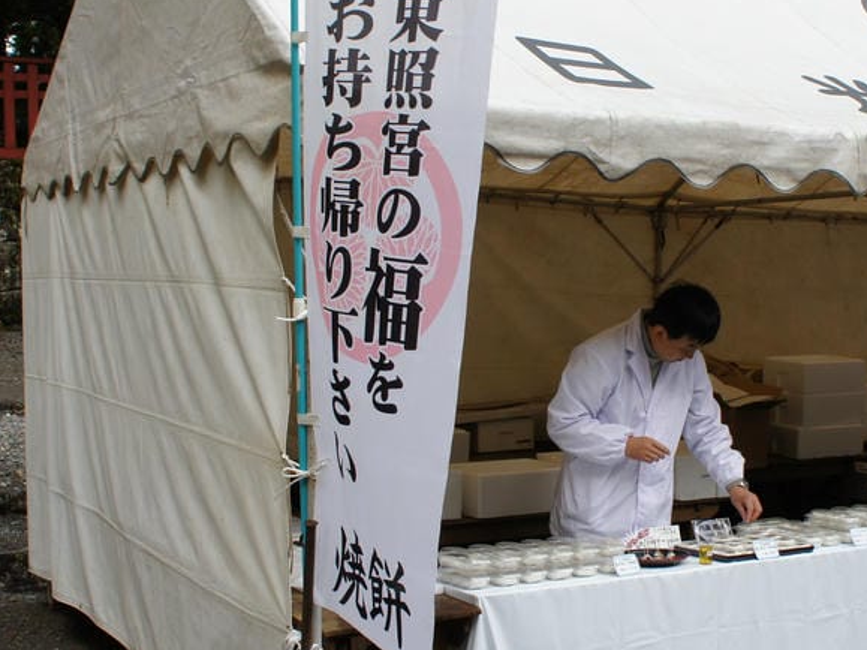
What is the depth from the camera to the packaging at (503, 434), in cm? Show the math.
Edge pixels: (471, 439), (535, 434)
True span across the line of sight ≈ 28.7 cm
Apparent span = sqrt((535 - 471)^2 + (439 - 434)^2) = 64 px
Focal length ≈ 1350 px
Depth = focal length * true span / apparent span = 1350 * 28.7 / 64 = 605.4 cm
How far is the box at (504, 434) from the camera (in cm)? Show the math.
Edge pixels: (472, 439), (535, 434)
True span across the line of sight ≈ 28.2 cm
Apparent span = sqrt((535 - 472)^2 + (439 - 434)^2) = 63 px
Depth = focal length * true span / apparent span = 1350 * 28.2 / 63 = 604.3 cm
